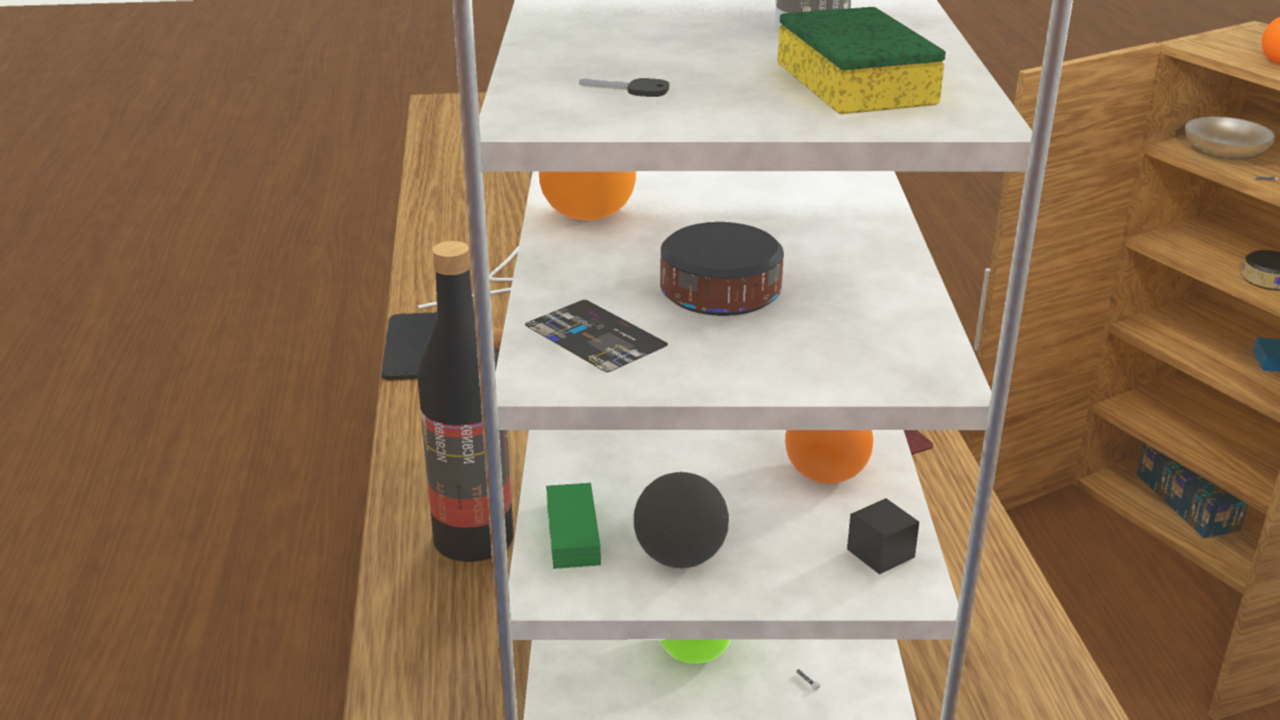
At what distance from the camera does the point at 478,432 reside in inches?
45.45

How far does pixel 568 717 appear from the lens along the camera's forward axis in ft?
3.38

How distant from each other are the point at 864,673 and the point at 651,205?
0.41 m

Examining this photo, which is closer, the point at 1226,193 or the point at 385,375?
the point at 385,375

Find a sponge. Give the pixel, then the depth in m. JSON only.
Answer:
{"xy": [860, 59], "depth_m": 0.732}

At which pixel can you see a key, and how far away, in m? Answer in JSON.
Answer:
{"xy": [633, 86], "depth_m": 0.778}

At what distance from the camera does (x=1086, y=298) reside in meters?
2.30

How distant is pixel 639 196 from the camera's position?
1.07 m

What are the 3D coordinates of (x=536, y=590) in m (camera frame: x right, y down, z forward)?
(-0.071, 0.158, 0.904)

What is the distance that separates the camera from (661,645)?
1.10 metres

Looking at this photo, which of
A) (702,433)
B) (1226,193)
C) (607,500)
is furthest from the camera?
(1226,193)

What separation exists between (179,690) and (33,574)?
44.2 cm

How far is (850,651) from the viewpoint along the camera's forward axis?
1.09m

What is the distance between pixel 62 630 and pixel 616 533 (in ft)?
5.16

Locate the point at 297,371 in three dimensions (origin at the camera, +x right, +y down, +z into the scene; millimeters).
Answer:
(-754, 25, 2909)

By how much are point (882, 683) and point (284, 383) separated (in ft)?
6.75

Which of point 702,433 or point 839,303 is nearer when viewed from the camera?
point 839,303

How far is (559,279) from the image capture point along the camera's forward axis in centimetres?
94.0

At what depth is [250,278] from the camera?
330.5cm
